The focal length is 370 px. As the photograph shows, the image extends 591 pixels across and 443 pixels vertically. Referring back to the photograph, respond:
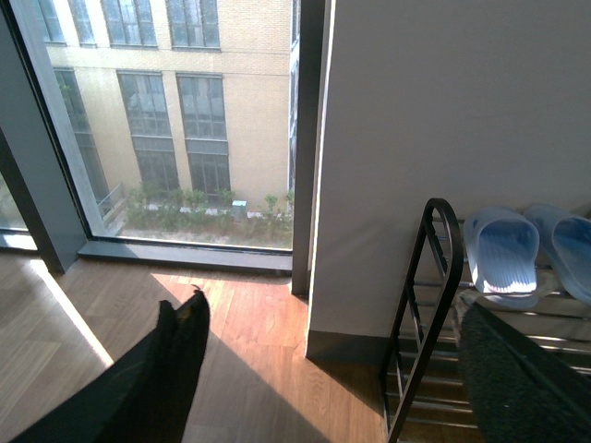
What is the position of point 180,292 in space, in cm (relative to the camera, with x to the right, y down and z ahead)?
(-35.9, 20.5, 114.9)

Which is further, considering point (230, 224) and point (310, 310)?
point (230, 224)

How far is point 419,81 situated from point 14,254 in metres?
1.446

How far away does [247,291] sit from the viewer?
1.157 metres

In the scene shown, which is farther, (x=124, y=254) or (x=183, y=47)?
(x=124, y=254)

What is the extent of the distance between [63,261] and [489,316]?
4.547ft

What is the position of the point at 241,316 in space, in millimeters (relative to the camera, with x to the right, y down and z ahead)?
(-157, 260, 1068)

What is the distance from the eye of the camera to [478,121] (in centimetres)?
55.3

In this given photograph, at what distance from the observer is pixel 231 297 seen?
1133mm

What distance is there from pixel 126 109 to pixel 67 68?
0.544 ft

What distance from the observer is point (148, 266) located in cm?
124.9

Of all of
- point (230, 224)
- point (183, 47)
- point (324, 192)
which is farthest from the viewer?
point (230, 224)

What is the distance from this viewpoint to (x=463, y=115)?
0.551m

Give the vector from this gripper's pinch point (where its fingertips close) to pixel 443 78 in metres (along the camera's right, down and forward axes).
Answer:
(0.203, -0.233, 0.422)

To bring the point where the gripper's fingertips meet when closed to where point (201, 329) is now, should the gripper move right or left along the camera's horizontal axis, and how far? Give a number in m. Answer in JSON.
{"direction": "left", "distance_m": 0.032}

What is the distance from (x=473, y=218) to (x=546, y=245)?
111 mm

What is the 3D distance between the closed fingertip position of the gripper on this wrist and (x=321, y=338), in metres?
0.830

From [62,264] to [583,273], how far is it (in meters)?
1.367

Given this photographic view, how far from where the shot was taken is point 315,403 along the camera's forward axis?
0.842 metres

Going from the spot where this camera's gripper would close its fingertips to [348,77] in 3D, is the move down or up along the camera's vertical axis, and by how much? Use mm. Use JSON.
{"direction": "up", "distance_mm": 239}

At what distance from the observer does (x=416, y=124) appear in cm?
56.5

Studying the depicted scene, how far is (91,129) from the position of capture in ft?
3.436

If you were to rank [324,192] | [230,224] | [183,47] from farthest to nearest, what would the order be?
[230,224] > [183,47] > [324,192]

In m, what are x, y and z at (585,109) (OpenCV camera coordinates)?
(0.420, -0.170, 0.528)

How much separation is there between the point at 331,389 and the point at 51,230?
0.967m

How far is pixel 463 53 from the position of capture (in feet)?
1.645
